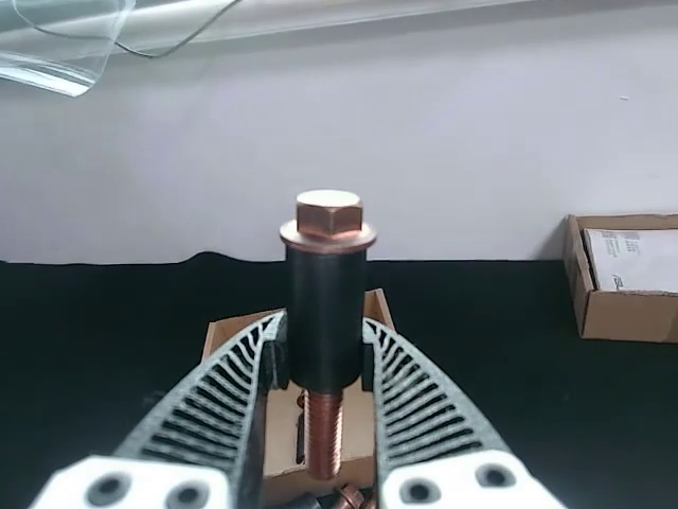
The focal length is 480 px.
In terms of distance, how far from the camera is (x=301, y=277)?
114 millimetres

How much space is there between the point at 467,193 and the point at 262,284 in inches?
9.17

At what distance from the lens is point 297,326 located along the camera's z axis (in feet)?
0.394

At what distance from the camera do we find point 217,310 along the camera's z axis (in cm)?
49.6

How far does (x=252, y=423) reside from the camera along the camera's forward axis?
0.308 ft

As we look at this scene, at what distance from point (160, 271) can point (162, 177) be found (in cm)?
11.8

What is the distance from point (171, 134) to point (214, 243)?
132 mm

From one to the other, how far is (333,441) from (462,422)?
53mm

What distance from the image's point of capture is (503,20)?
36.0cm

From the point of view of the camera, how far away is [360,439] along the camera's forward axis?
346 millimetres

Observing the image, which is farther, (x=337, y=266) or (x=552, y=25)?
(x=552, y=25)

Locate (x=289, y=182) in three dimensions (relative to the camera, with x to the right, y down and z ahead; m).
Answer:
(-0.044, -0.065, 0.490)

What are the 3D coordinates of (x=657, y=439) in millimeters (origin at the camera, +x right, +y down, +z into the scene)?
(206, 122, 306)

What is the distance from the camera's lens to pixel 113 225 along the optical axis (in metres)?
0.569

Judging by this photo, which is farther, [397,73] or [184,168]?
[184,168]

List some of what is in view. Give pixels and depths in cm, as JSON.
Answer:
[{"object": "black sleeve", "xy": [323, 318], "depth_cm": 11.8}, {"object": "copper bolt", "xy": [329, 214], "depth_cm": 10.8}]

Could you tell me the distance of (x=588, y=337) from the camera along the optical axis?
380 mm

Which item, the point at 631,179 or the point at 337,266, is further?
the point at 631,179
